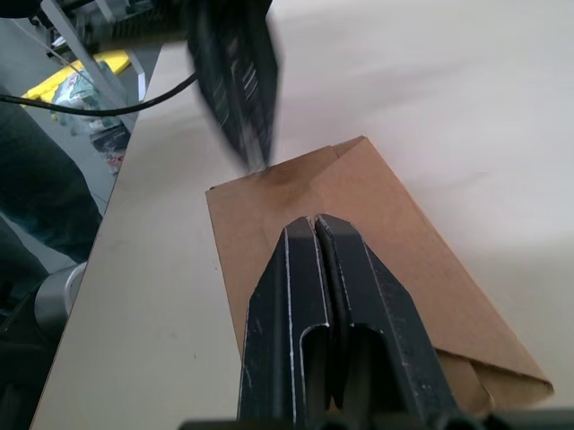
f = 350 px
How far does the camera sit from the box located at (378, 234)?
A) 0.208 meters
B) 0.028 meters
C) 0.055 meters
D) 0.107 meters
D
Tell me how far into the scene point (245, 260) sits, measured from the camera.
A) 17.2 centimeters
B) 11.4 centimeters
B
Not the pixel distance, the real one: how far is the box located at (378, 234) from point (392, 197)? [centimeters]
1.5 centimeters
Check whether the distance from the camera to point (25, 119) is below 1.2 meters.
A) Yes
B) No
A
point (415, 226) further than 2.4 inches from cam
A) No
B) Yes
B
